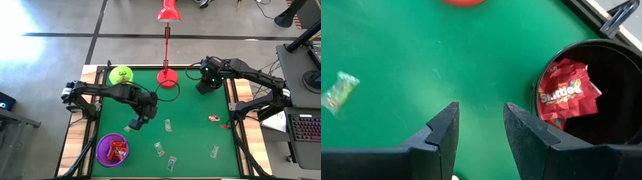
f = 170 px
(1) To aim at the black cup at <615, 119>, where should the TCP go, across and up or down?
Solution: 0.195 m right and 0.078 m down to line up with the black cup at <615, 119>.
(2) What's the distance from my viewpoint to the black cup at <615, 119>?
Solution: 0.244 m.
(3) Exercise: find the lateral displacement from the fingertips to the red wrapper at <565, 92>.
Solution: 0.127 m right to line up with the red wrapper at <565, 92>.
(4) How far must I push the gripper forward so the fingertips line up with the red wrapper at <565, 92>?
Solution: It's 0.133 m.
